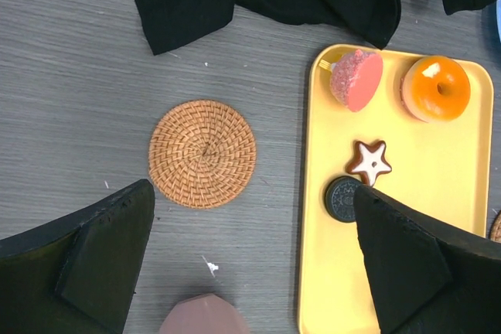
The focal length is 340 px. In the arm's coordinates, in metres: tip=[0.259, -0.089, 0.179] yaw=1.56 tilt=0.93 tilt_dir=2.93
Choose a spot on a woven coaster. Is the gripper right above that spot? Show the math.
Woven coaster: at (201, 148)
Where the gripper would land: (207, 175)
Offset right in the picture ≈ -0.006 m
Offset up in the picture ≈ 0.025 m
Picture right, in the arm's axes = (cos(yaw), sin(yaw)) = (cos(1.56), sin(1.56)) = (0.011, 1.000)
Picture up, in the arm's axes = (-sin(yaw), cos(yaw)) = (-1.000, 0.011)
Move = offset right × picture right + offset up × picture up = -0.006 × (0.011, 1.000) + 0.025 × (-1.000, 0.011) = (-0.025, -0.006) m
Goal = tip + move = (0.259, -0.089) + (-0.025, -0.006) = (0.234, -0.095) m
Distance to move = √((-0.025)² + (-0.006)²) = 0.026 m
Lined up (within 0.02 m)? 0.026 ≥ 0.02, so no
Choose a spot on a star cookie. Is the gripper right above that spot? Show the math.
Star cookie: at (369, 165)
Where the gripper would land: (207, 175)
Offset right in the picture ≈ 0.161 m
Offset up in the picture ≈ 0.010 m
Picture right, in the arm's axes = (cos(yaw), sin(yaw)) = (cos(1.56), sin(1.56)) = (0.011, 1.000)
Picture up, in the arm's axes = (-sin(yaw), cos(yaw)) = (-1.000, 0.011)
Move = offset right × picture right + offset up × picture up = 0.161 × (0.011, 1.000) + 0.010 × (-1.000, 0.011) = (-0.008, 0.161) m
Goal = tip + move = (0.259, -0.089) + (-0.008, 0.161) = (0.251, 0.072) m
Distance to move = √((-0.008)² + 0.161²) = 0.161 m
Lined up (within 0.02 m)? 0.161 ≥ 0.02, so no
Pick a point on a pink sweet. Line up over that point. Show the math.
Pink sweet: at (356, 75)
Where the gripper would land: (207, 175)
Offset right in the picture ≈ 0.120 m
Offset up in the picture ≈ 0.087 m
Picture right, in the arm's axes = (cos(yaw), sin(yaw)) = (cos(1.56), sin(1.56)) = (0.011, 1.000)
Picture up, in the arm's axes = (-sin(yaw), cos(yaw)) = (-1.000, 0.011)
Move = offset right × picture right + offset up × picture up = 0.120 × (0.011, 1.000) + 0.087 × (-1.000, 0.011) = (-0.086, 0.121) m
Goal = tip + move = (0.259, -0.089) + (-0.086, 0.121) = (0.173, 0.032) m
Distance to move = √((-0.086)² + 0.121²) = 0.148 m
Already lined up (within 0.02 m)? 0.148 ≥ 0.02, so no
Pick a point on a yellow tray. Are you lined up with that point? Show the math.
Yellow tray: at (436, 152)
Where the gripper would land: (207, 175)
Offset right in the picture ≈ 0.251 m
Offset up in the picture ≈ 0.024 m
Picture right, in the arm's axes = (cos(yaw), sin(yaw)) = (cos(1.56), sin(1.56)) = (0.011, 1.000)
Picture up, in the arm's axes = (-sin(yaw), cos(yaw)) = (-1.000, 0.011)
Move = offset right × picture right + offset up × picture up = 0.251 × (0.011, 1.000) + 0.024 × (-1.000, 0.011) = (-0.021, 0.251) m
Goal = tip + move = (0.259, -0.089) + (-0.021, 0.251) = (0.238, 0.162) m
Distance to move = √((-0.021)² + 0.251²) = 0.252 m
Lined up (within 0.02 m)? 0.252 ≥ 0.02, so no
